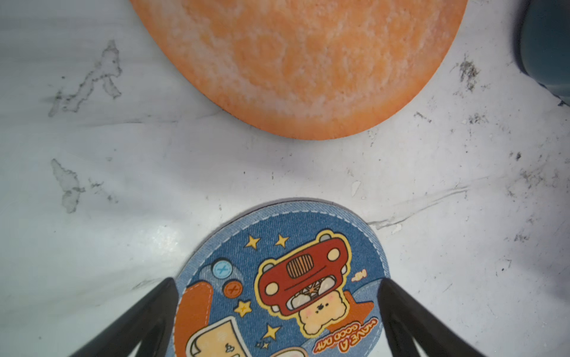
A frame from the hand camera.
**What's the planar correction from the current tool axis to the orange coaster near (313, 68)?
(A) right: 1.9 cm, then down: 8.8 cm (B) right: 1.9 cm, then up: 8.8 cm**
B

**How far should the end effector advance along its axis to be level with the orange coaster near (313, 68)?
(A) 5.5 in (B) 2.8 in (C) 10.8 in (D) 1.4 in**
B

